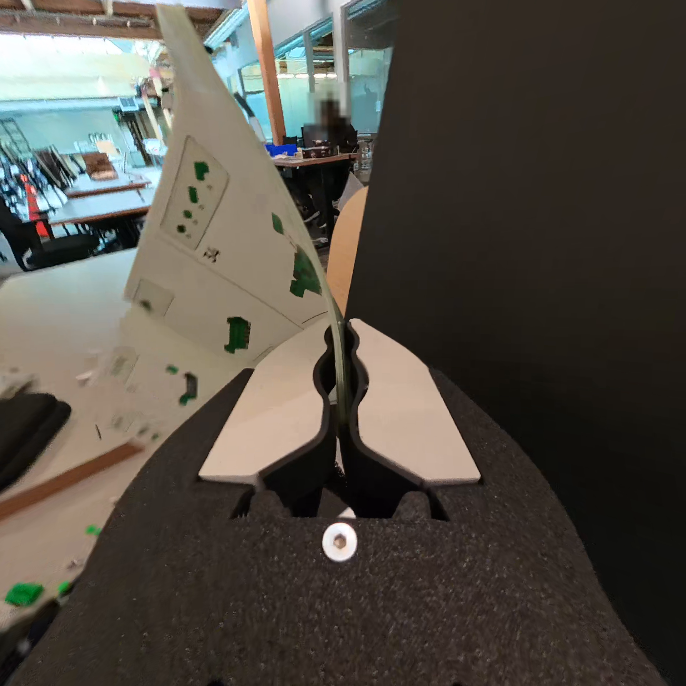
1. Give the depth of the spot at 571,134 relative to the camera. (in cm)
Roughly 10.7 centimeters from the viewpoint.
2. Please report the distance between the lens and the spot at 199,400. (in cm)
Its depth is about 18.0 centimeters.
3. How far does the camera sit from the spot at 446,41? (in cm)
The camera is 13.9 centimeters from the spot at 446,41.
